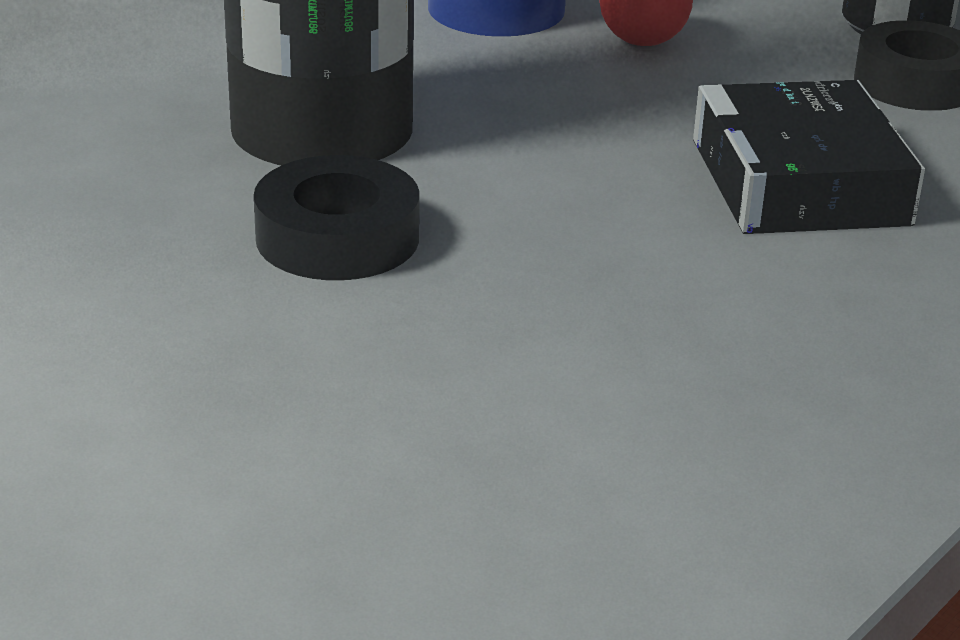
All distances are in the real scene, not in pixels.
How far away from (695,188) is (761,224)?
4.2cm

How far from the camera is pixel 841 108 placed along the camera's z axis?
70.7 centimetres

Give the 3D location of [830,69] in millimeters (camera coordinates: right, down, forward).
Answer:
(160, -114, 802)

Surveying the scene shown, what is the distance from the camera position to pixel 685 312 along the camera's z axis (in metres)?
0.625

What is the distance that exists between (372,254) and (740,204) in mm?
145

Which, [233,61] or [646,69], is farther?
[646,69]

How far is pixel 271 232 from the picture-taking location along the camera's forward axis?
63.6cm

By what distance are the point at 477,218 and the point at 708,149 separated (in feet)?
0.344

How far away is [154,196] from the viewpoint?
684 mm

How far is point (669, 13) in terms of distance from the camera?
2.601 feet

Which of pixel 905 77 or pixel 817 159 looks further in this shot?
pixel 905 77

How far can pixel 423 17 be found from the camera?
33.00 inches

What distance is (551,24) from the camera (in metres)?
0.832

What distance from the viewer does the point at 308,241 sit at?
0.628m

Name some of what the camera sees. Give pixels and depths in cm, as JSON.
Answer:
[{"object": "box", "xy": [806, 157], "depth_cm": 67.1}]

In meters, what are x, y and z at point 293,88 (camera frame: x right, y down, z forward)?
(-0.073, -0.090, 0.688)

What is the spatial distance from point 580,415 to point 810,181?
0.155 metres

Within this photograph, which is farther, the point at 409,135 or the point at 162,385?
the point at 409,135
